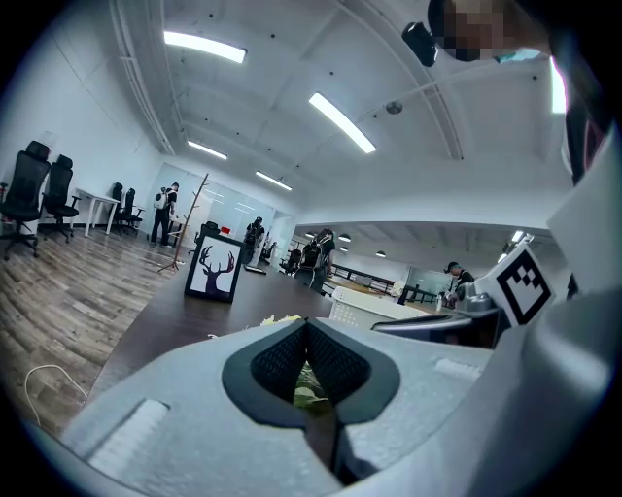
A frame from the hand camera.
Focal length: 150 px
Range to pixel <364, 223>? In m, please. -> 3.402
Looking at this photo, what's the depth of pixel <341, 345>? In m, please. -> 0.070
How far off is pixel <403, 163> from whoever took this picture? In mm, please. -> 2664
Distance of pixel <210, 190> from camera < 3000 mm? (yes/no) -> no
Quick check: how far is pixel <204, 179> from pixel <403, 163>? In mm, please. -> 3925
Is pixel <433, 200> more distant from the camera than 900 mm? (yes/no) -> yes
